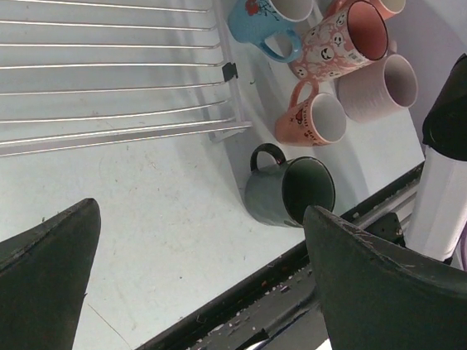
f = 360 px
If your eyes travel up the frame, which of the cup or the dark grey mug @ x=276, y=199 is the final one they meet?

the cup

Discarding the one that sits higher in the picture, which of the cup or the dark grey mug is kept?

the dark grey mug

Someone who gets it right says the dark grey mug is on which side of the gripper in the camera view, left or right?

right

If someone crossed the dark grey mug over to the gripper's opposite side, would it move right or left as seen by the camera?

left

